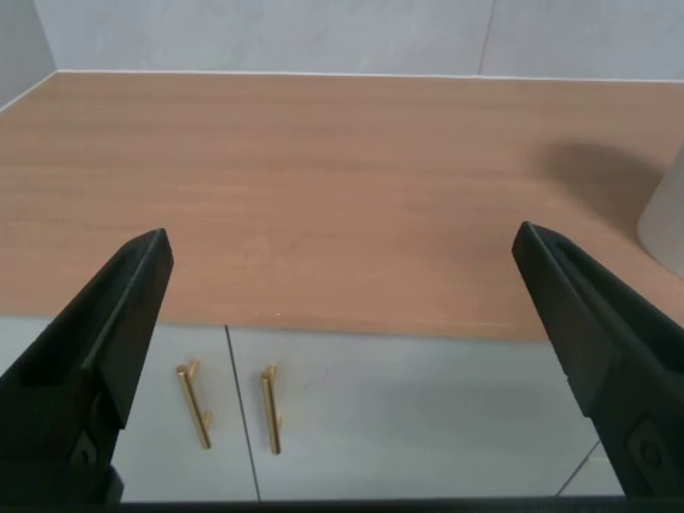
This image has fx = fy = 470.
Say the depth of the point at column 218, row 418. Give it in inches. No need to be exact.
The camera is 19 in from the point at column 218, row 418.
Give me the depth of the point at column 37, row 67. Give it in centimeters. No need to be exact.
The camera is 72 cm from the point at column 37, row 67.
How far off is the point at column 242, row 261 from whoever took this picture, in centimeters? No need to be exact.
Its depth is about 39 cm.
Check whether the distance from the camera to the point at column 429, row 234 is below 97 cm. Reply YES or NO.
YES
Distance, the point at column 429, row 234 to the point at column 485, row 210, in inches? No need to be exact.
roughly 3 in
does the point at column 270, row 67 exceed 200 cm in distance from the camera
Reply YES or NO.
NO
